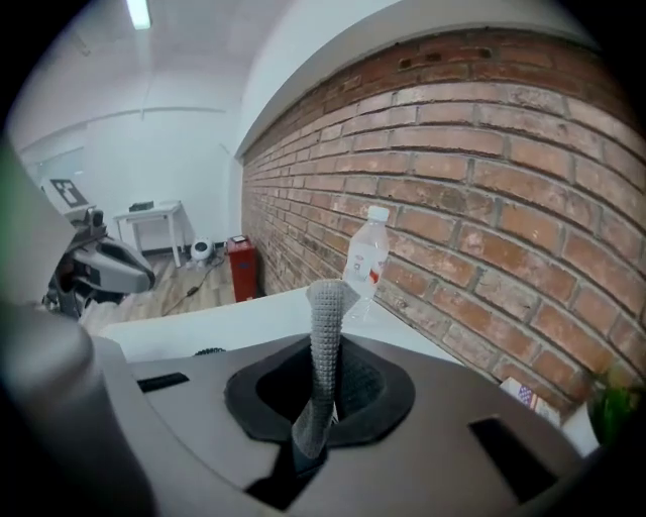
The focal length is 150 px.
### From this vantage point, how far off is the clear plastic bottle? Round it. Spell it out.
twenty-three centimetres

